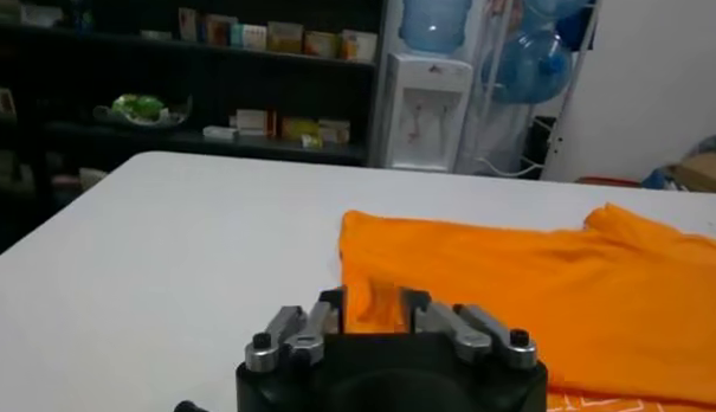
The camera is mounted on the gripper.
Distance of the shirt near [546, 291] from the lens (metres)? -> 0.368 metres.
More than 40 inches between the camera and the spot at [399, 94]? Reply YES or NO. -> YES.
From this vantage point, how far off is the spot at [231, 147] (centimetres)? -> 163.9 centimetres.
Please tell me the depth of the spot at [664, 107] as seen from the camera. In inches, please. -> 76.7 inches.
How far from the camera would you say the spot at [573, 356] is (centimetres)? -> 29.6 centimetres.
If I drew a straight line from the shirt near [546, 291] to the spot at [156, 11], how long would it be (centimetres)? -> 190.7 centimetres.
